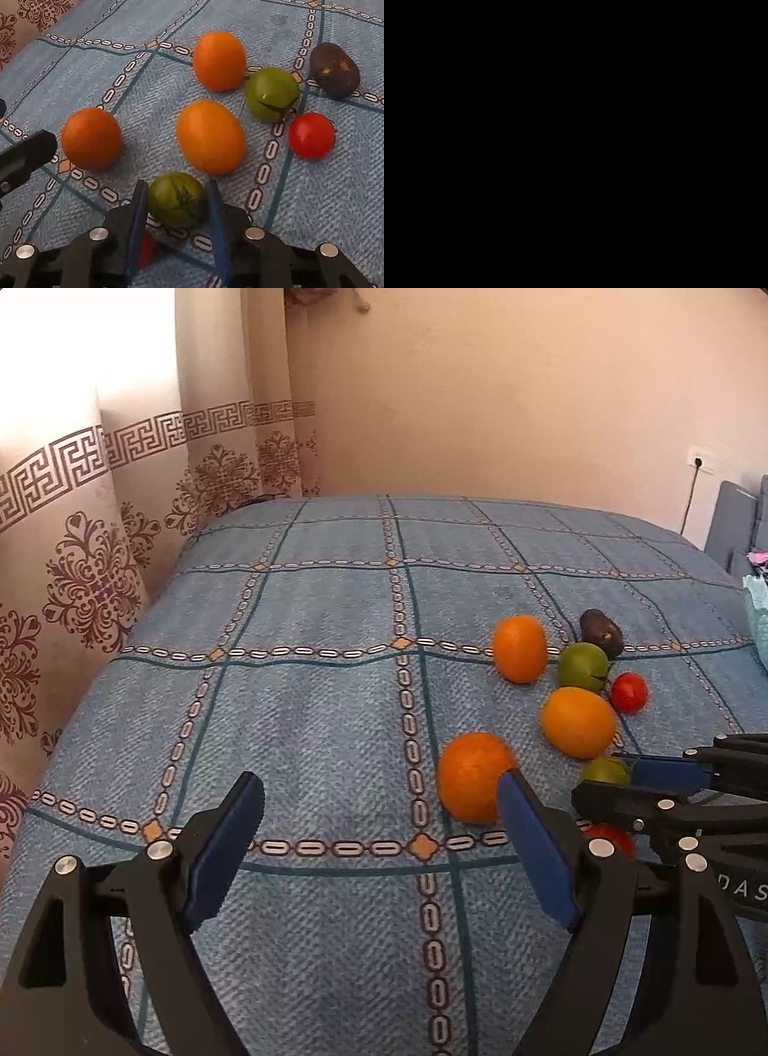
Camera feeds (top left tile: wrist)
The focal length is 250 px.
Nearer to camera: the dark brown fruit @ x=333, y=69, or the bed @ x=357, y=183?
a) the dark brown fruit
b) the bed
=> b)
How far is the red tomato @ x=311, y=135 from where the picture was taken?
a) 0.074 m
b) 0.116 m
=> b)
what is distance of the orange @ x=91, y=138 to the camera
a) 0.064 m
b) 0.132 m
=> b)
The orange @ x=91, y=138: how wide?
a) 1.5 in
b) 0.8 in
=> a)
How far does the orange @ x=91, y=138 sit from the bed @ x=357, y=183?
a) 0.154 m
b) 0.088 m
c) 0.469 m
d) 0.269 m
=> a)
